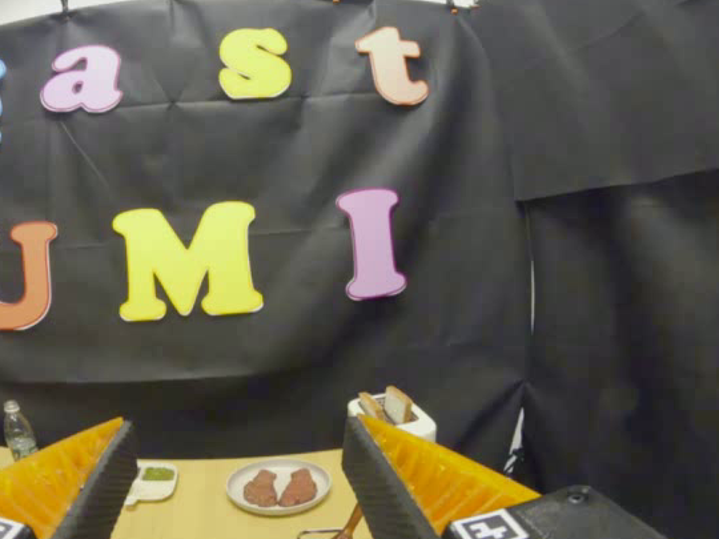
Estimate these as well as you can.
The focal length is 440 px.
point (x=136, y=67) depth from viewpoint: 0.913 meters
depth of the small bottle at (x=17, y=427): 0.565 meters
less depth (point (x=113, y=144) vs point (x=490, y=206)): point (x=113, y=144)
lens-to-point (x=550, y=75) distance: 0.976 meters
